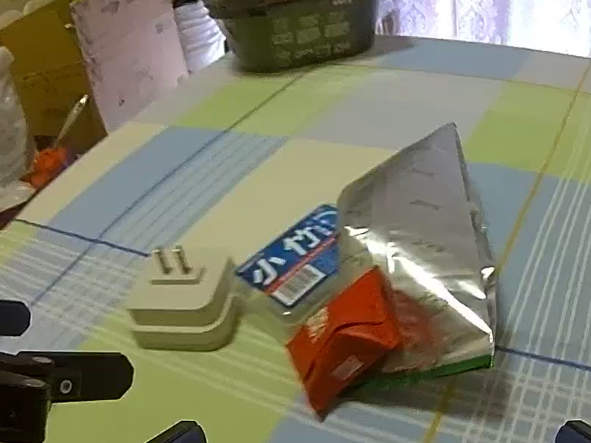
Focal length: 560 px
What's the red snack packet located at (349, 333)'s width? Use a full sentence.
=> The red snack packet located at (349, 333) is roughly 3.7 cm across.
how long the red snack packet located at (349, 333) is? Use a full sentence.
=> The real-world length of the red snack packet located at (349, 333) comes to approximately 5.6 cm.
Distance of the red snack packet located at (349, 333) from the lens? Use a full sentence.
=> Measured from the camera, the red snack packet located at (349, 333) is 24.6 cm away.
